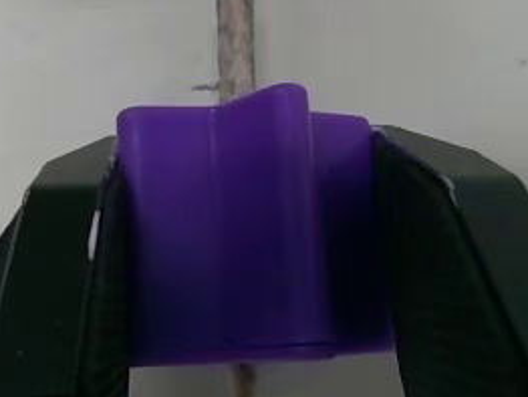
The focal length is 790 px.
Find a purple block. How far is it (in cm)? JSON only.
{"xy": [252, 244], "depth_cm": 8.3}
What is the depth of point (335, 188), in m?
0.089
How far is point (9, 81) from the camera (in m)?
0.117
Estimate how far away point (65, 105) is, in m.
0.115
